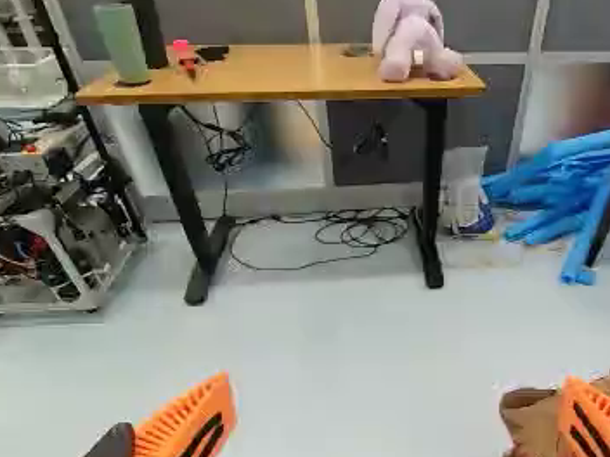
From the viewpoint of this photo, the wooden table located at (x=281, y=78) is 1296 mm away.
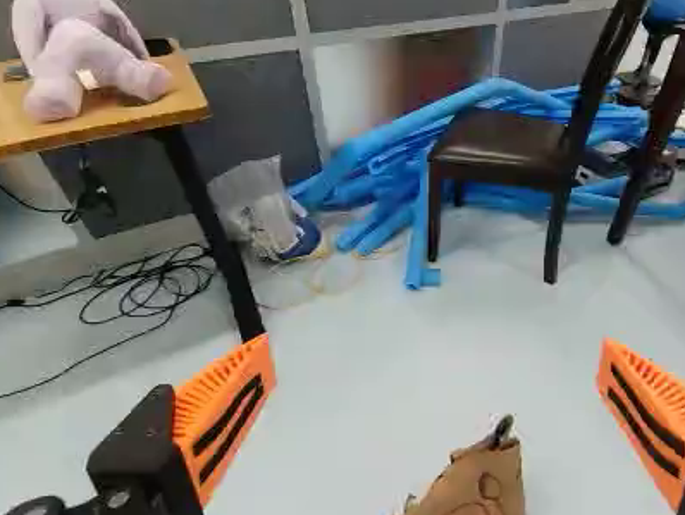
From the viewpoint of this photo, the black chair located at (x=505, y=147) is 1202 mm away.
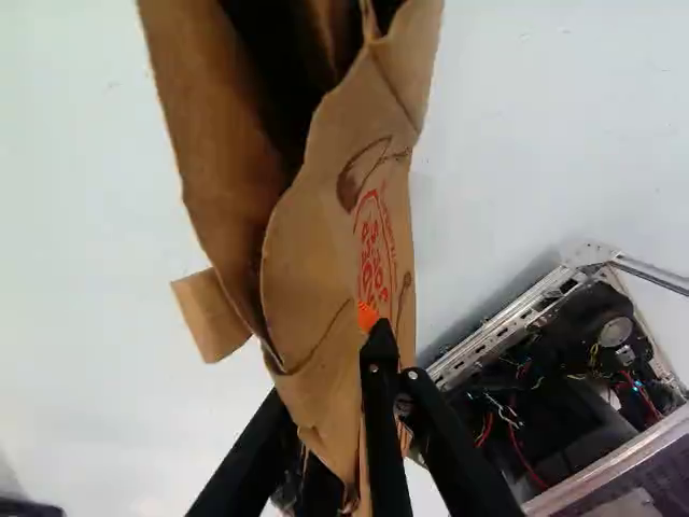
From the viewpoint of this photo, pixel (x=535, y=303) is 449 mm away.
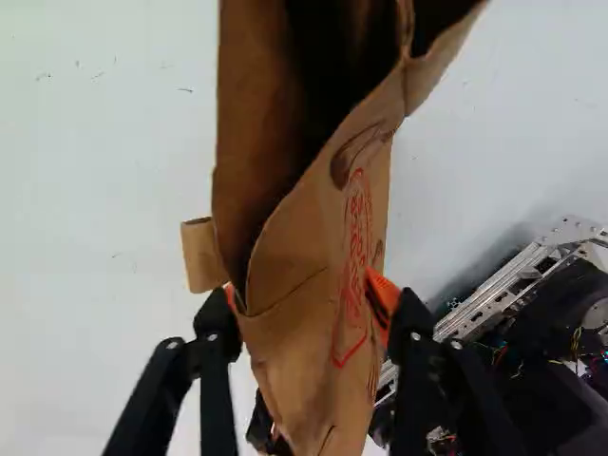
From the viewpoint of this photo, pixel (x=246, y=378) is 511 mm away.
